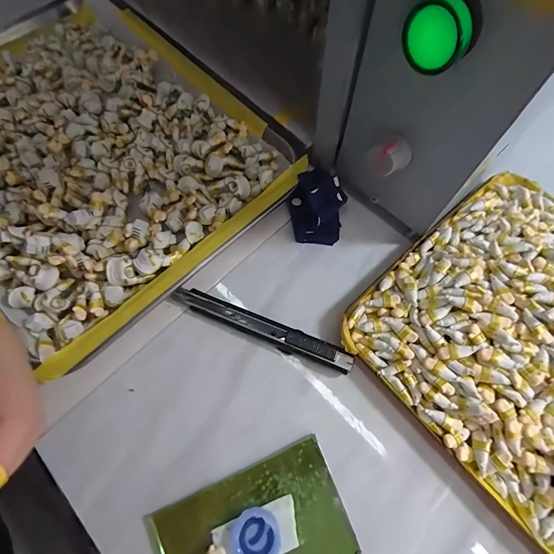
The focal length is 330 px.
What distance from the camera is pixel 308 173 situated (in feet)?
0.855

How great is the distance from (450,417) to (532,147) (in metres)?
0.251

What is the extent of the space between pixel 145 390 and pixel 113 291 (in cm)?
7.2

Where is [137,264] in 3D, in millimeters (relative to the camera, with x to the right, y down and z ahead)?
(-96, -9, 226)

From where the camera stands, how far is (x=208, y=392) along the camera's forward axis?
218 mm

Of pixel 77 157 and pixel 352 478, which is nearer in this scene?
pixel 352 478

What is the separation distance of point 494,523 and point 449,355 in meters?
0.097

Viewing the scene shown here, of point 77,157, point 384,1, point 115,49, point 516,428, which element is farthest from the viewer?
point 115,49

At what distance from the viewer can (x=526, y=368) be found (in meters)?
0.190

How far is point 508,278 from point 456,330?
0.049 meters

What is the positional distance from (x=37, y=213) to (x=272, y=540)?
0.904ft

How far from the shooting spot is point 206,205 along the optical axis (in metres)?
0.257

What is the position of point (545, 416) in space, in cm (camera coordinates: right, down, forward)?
(15.4, 8.0, 18.8)

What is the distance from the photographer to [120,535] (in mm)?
188

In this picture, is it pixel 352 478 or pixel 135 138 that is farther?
pixel 135 138

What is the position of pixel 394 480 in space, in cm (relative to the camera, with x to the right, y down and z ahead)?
(7.1, 12.3, 19.8)

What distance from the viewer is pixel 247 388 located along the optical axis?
0.719ft

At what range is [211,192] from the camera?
264 mm

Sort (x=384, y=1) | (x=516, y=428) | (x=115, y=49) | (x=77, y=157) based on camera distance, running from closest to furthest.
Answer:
(x=384, y=1) → (x=516, y=428) → (x=77, y=157) → (x=115, y=49)

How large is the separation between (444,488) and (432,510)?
1.4 centimetres

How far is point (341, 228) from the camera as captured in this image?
0.260 m

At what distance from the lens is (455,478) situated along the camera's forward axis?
197 millimetres
